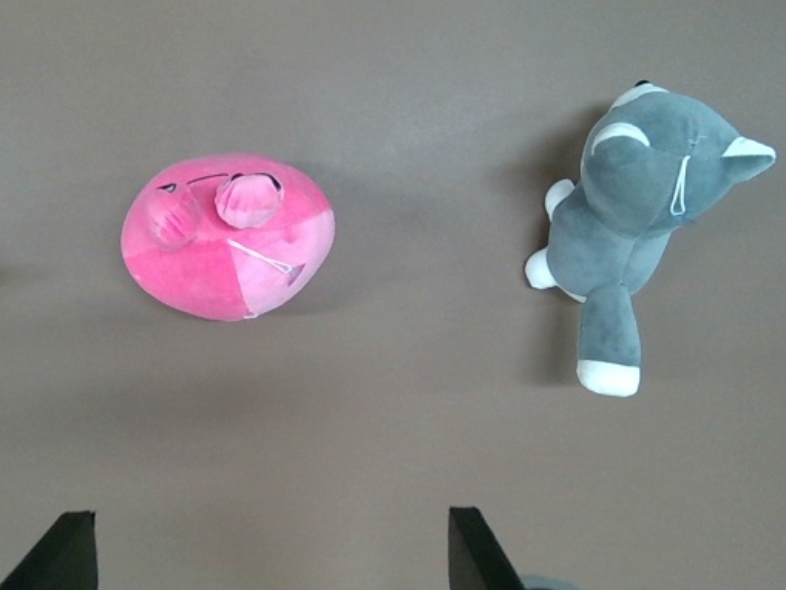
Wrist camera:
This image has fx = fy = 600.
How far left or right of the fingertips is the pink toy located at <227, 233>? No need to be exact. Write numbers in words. Left by five centimetres.
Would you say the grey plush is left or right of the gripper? Right.
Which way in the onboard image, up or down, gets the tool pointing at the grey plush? Up.
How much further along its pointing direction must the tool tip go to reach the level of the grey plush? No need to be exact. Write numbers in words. Thirty-one centimetres.
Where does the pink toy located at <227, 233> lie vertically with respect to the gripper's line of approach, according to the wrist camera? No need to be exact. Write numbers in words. Up by eight centimetres.
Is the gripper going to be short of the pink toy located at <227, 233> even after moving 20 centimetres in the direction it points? Yep.
